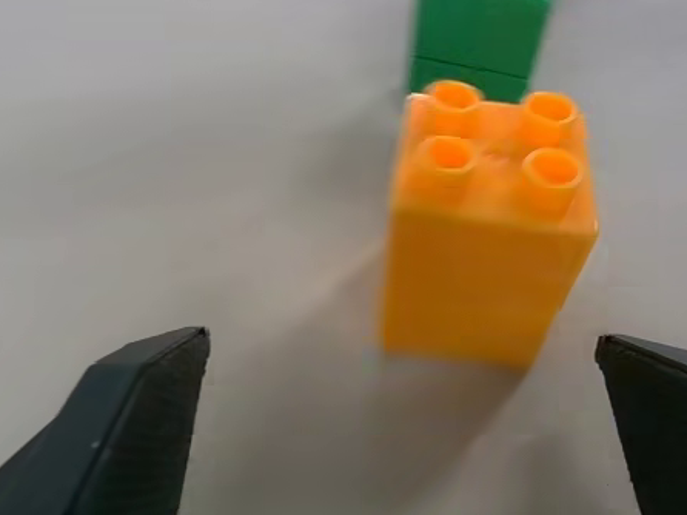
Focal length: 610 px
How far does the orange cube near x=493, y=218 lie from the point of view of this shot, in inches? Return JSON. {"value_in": 3.6}
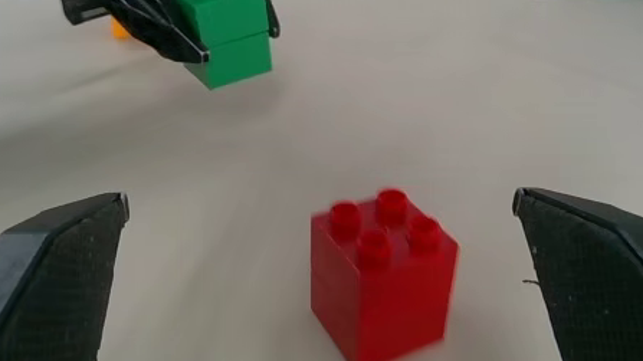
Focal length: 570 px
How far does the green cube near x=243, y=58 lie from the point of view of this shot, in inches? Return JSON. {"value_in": 10.2}
